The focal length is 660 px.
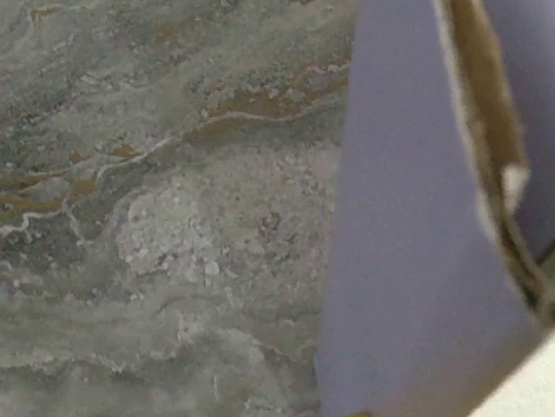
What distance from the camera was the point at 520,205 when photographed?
51 mm

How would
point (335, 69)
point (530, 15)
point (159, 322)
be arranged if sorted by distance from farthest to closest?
point (335, 69)
point (159, 322)
point (530, 15)

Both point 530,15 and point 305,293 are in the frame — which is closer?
point 530,15

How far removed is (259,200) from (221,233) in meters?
0.015

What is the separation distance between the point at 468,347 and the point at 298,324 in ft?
0.390

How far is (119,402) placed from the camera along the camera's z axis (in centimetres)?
16.4

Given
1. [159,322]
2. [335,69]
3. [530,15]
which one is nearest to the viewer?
[530,15]

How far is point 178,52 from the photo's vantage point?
0.725ft

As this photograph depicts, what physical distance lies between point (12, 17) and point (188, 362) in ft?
0.432

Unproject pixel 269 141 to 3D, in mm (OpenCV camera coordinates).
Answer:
(-2, -20, 204)

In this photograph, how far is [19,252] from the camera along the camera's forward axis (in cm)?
18.5

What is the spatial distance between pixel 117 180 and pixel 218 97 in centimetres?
4.1

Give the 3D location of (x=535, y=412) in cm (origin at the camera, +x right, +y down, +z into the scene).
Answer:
(6.6, 5.3, 16.1)

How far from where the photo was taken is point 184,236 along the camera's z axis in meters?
0.187

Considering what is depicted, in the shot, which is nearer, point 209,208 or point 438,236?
point 438,236

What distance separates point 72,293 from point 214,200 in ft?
0.147

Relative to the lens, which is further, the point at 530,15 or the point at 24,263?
the point at 24,263

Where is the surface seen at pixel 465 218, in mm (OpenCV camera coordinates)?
(16, 1, 54)

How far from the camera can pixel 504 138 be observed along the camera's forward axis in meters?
0.052

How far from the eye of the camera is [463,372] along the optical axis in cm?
5.9

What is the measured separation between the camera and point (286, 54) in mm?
222

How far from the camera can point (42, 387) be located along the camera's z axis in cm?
16.6
